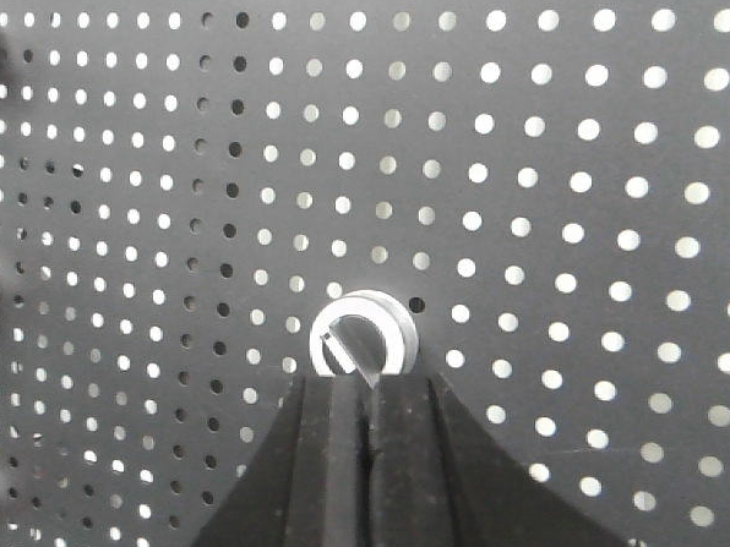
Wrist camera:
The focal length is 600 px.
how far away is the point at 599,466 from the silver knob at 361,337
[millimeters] 86 millimeters
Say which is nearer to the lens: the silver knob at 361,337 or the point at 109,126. the silver knob at 361,337
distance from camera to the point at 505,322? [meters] 0.201 meters
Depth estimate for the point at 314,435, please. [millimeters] 95 millimeters
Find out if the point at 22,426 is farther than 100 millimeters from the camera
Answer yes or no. yes
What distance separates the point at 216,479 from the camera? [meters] 0.252 meters
